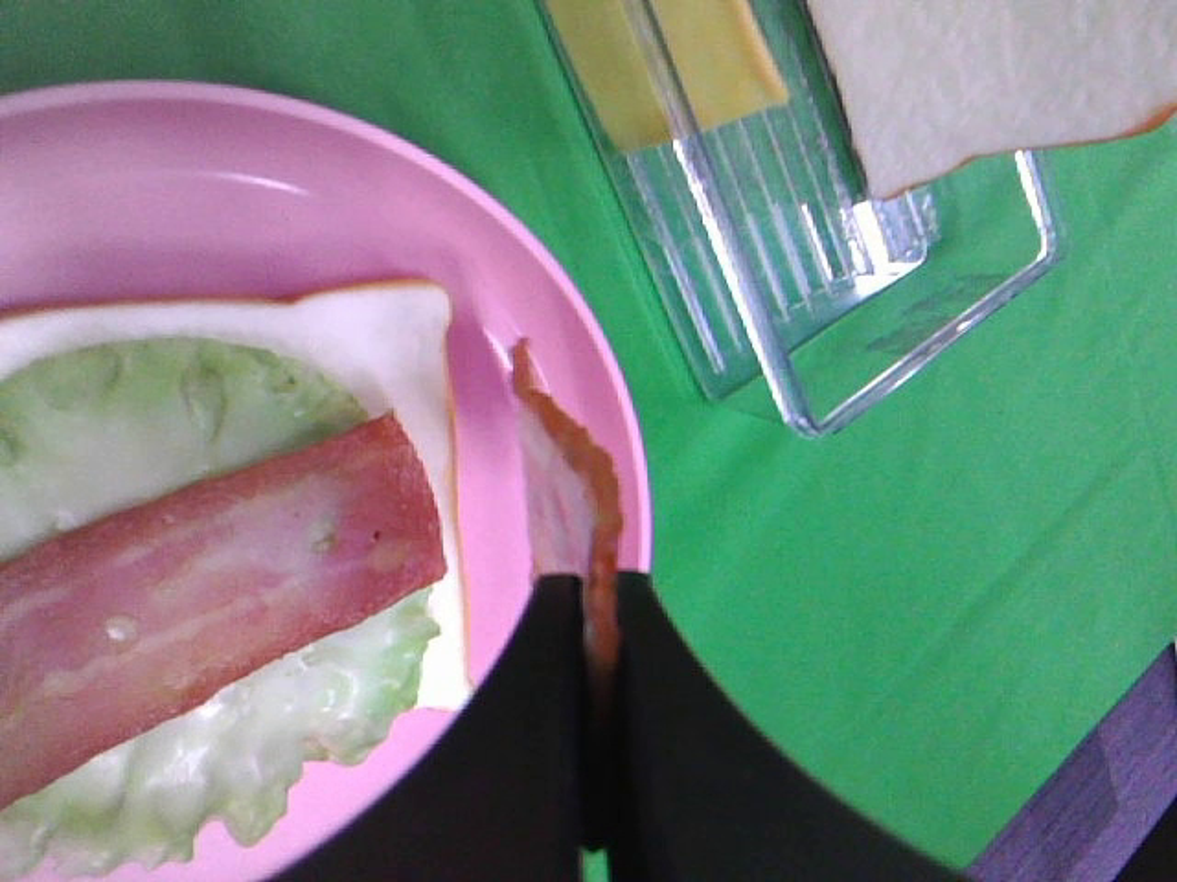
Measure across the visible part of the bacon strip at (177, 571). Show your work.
Physical size ≈ 4.2 cm
Edges: (143, 506), (234, 678)
Size in the image = √((234 − 143)² + (678 − 506)²) = 195 px
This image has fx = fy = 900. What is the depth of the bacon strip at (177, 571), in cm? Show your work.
Depth = focal length × physical size ÷ size in the image = 900 × 4.2 ÷ 195 = 19.4 cm
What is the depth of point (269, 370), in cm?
19.5
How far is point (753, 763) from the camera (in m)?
0.075
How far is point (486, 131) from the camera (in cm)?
25.3
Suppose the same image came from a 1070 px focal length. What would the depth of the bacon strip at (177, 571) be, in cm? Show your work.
Depth = focal length × physical size ÷ size in the image = 1070 × 4.2 ÷ 195 = 23.0 cm
